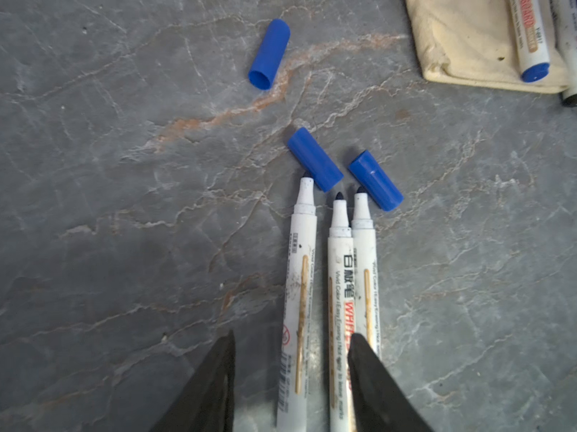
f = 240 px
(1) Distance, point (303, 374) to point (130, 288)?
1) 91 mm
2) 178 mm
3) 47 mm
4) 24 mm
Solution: 1
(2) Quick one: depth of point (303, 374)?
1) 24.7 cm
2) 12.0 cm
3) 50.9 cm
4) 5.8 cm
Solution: 2
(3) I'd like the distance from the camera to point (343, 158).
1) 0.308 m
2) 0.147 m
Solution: 2
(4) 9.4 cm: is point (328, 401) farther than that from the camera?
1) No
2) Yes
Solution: 2
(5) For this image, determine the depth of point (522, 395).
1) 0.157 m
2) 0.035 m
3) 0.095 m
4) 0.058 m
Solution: 1
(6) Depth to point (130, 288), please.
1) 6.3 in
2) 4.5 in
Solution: 2
